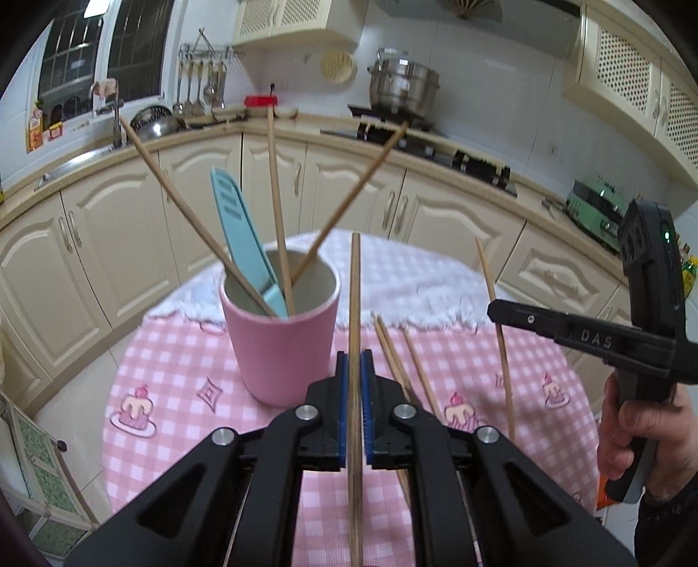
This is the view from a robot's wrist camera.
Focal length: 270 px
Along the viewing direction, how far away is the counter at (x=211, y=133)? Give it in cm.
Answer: 88.8 cm.
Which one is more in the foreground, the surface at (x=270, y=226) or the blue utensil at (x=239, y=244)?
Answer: The blue utensil at (x=239, y=244).
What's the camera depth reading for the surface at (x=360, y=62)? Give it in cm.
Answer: 108.0 cm.
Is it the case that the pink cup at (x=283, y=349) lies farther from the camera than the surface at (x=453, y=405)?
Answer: Nope.
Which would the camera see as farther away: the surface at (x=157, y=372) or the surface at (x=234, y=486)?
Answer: The surface at (x=157, y=372).
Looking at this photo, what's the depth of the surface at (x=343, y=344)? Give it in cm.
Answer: 27.5 cm.
